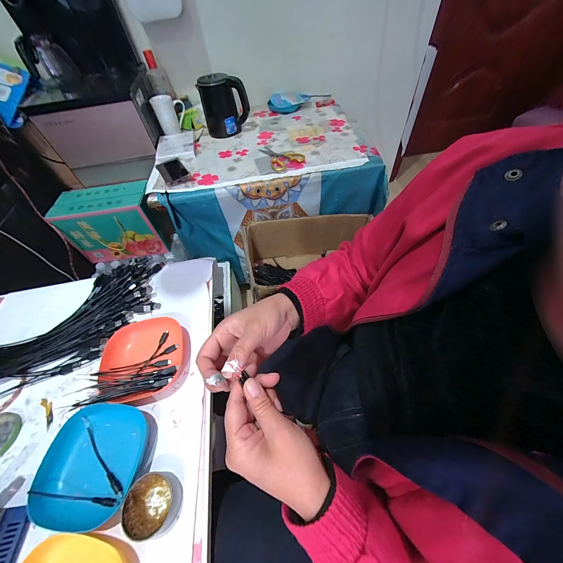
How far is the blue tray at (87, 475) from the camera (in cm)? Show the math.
Opposite edges: (120, 404), (59, 532)
True span ≈ 20.4 cm
Apparent span = √((120 - 59)² + (532 - 404)²) = 142 px
Focal length ≈ 240 px
Distance from the camera = focal length × true span / apparent span = 240 × 20.4 / 142 = 34.5 cm
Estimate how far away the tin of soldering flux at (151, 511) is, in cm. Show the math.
Opposite edges: (148, 473), (147, 540)
True span ≈ 8.7 cm
Apparent span = √((148 - 147)² + (540 - 473)²) = 67 px
Distance from the camera = focal length × true span / apparent span = 240 × 8.7 / 67 = 31.2 cm
